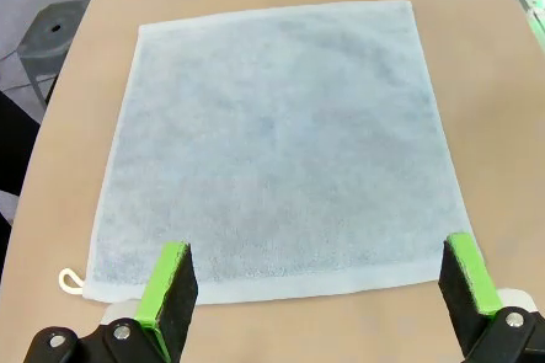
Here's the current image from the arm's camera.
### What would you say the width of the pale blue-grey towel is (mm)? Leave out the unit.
338

